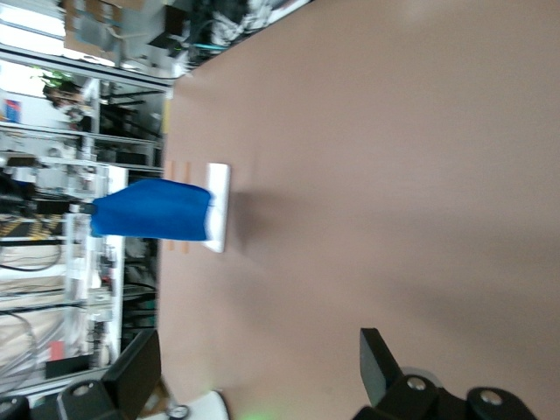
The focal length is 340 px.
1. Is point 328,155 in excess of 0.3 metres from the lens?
yes
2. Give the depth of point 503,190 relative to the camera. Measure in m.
0.357
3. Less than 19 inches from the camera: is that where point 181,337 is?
no
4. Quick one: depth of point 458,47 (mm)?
402
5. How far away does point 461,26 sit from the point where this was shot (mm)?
399
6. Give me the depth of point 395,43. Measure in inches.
18.6
